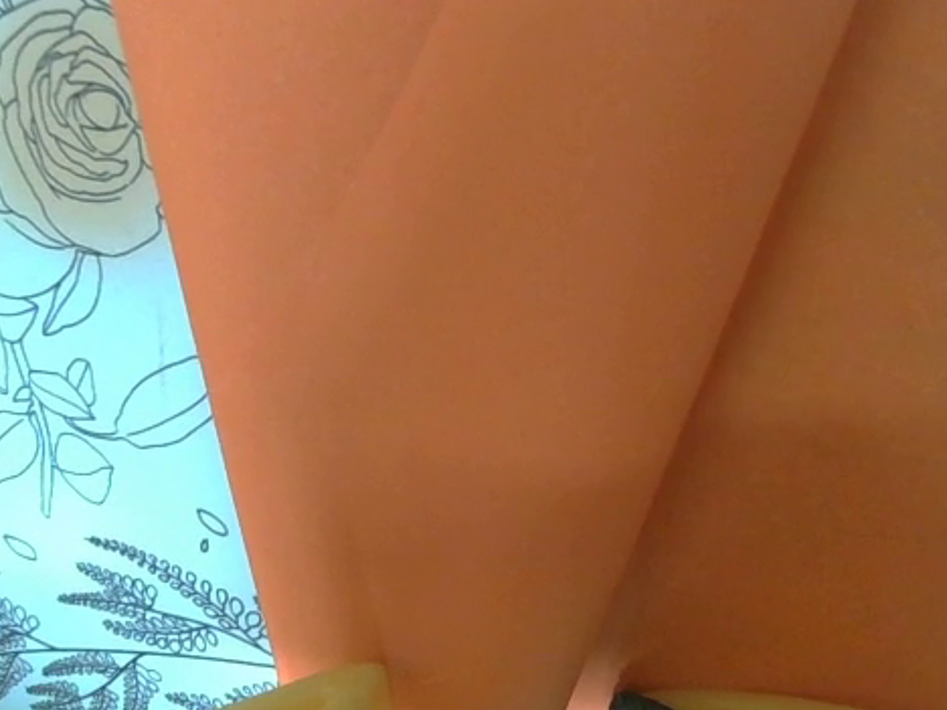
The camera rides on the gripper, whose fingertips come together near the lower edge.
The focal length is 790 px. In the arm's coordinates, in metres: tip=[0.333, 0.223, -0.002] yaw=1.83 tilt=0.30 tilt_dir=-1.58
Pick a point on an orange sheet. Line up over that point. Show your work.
Orange sheet: pixel (674, 278)
Going straight down, the gripper lands at: (536, 694)
Gap right in the picture ~ 0.015 m
Gap up in the picture ~ 0.052 m
Picture right, in the arm's axes = (cos(yaw), sin(yaw)) = (cos(1.83), sin(1.83)) = (-0.256, 0.967)
Picture up, in the arm's axes = (-sin(yaw), cos(yaw)) = (-0.967, -0.256)
Move = gap right * picture right + gap up * picture up = 0.015 * (-0.256, 0.967) + 0.052 * (-0.967, -0.256) = (-0.054, 0.001) m
Goal = tip + move = (0.333, 0.223) + (-0.054, 0.001) = (0.279, 0.224) m
Distance to move = sqrt((-0.054)**2 + 0.001**2) = 0.054 m
Lined up before moving (within 0.02 m)? 0.054 >= 0.02, so no
